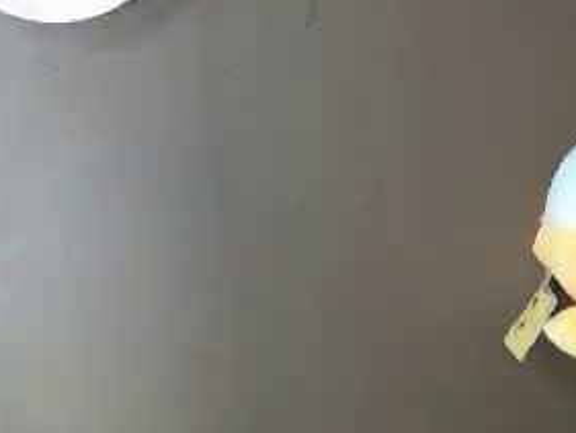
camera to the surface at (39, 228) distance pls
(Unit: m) Approximately 0.624 metres.
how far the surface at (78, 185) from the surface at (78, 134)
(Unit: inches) Approximately 1.5 inches.
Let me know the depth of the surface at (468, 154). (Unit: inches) Approximately 22.3 inches.
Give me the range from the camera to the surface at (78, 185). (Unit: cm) Approximately 61.0 centimetres.
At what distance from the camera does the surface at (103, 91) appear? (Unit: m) Approximately 0.587 metres.
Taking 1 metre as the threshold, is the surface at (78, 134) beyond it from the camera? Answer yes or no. No.
